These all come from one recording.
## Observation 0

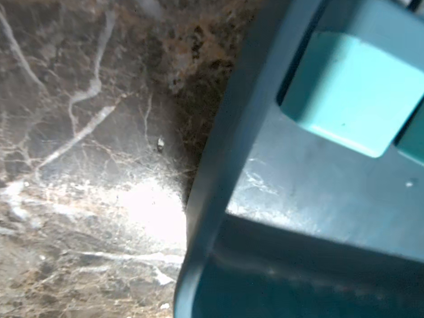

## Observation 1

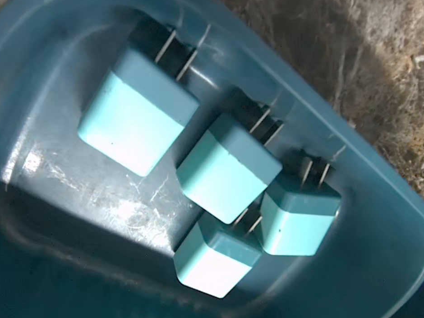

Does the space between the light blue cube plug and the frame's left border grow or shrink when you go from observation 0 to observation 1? shrink
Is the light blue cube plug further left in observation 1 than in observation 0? yes
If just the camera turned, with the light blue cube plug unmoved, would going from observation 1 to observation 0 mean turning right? no
